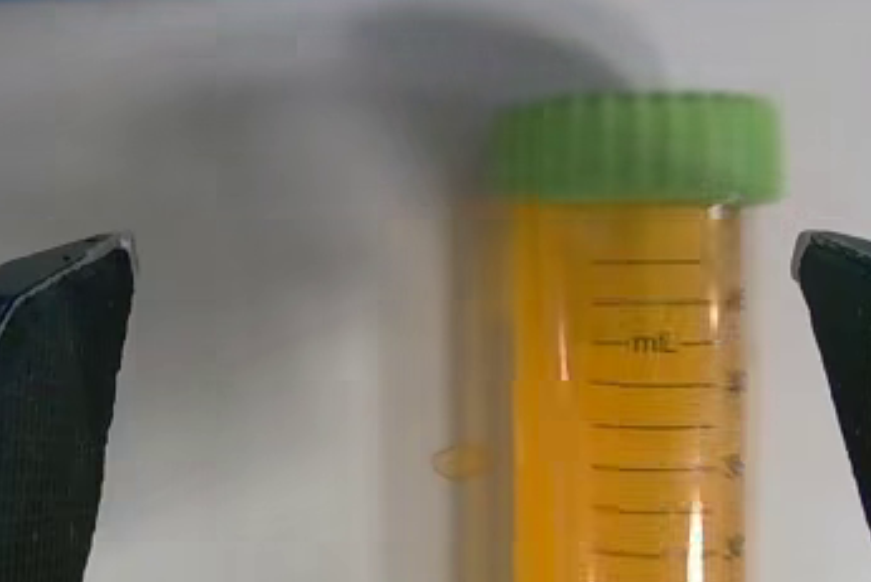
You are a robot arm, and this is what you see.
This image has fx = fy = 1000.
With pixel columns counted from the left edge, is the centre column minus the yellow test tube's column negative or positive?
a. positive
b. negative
b. negative
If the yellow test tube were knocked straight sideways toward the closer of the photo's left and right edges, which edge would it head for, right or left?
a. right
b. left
a. right
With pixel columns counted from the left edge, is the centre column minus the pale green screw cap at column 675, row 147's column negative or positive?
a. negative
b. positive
a. negative
